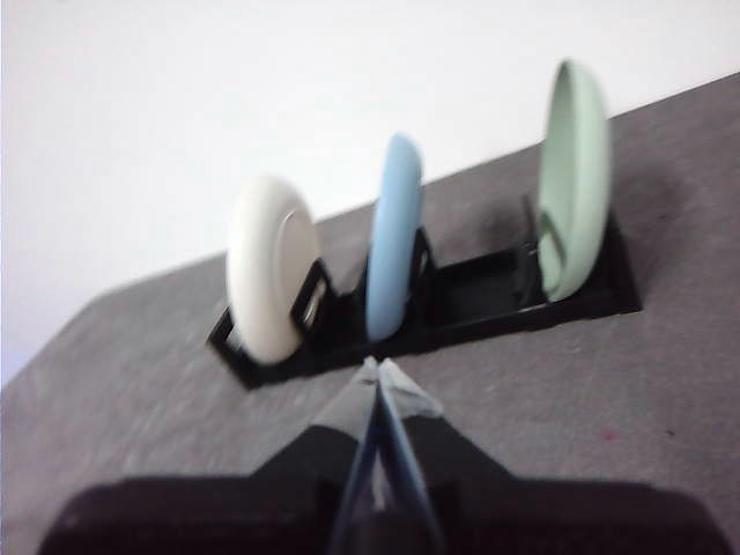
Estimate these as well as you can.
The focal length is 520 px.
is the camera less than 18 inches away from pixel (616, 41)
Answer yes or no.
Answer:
no
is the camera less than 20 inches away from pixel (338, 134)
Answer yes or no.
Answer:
no
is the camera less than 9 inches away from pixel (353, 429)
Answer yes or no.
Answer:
yes
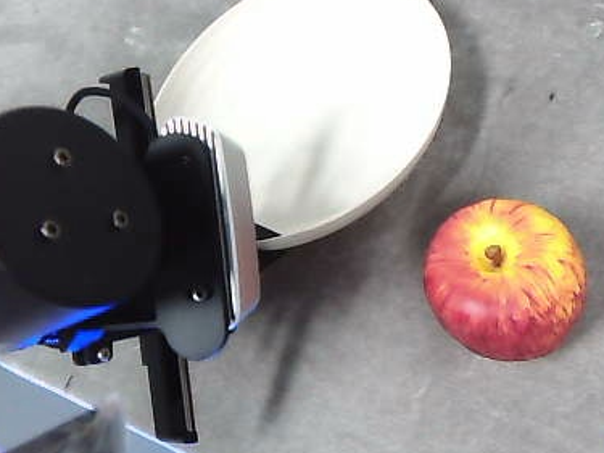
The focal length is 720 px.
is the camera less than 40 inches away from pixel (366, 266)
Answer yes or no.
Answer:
yes
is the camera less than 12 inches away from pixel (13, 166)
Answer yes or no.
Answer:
yes
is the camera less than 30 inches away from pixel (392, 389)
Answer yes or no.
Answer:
yes
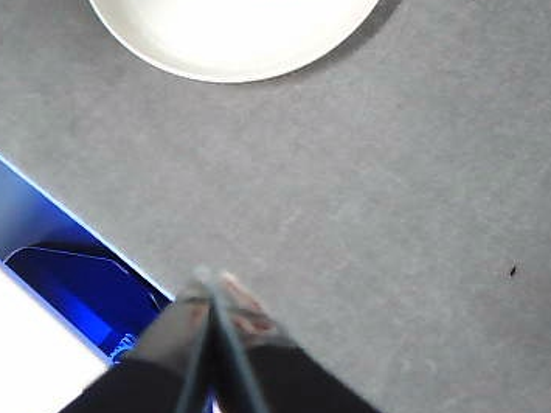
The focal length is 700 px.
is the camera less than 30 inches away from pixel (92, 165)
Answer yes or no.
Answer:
yes
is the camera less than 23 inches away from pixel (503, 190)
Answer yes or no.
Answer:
yes
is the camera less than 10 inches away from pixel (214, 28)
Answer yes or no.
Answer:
no
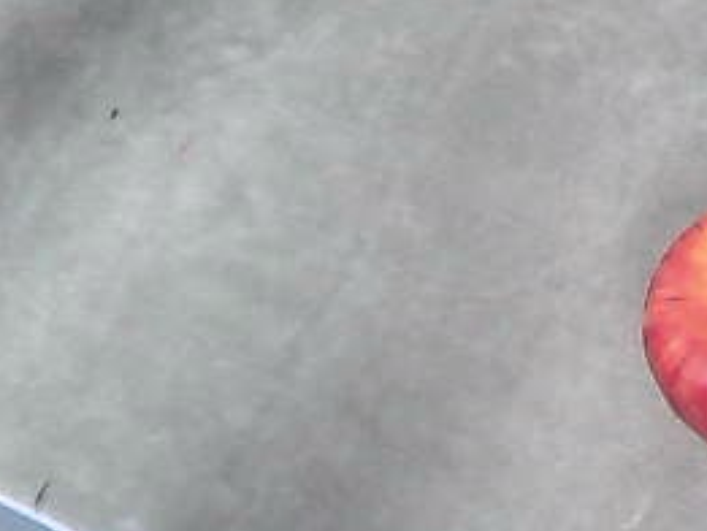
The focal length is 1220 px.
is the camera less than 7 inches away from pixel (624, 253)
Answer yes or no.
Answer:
no
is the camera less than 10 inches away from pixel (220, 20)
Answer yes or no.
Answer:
no
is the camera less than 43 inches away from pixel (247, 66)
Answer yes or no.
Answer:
yes
